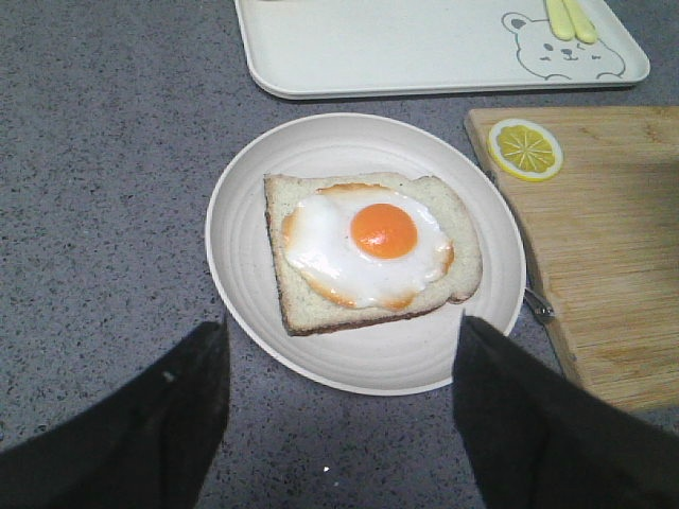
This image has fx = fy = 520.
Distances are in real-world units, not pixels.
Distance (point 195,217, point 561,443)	29.0 centimeters
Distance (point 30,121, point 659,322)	43.2 centimeters
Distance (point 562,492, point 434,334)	24.4 centimeters
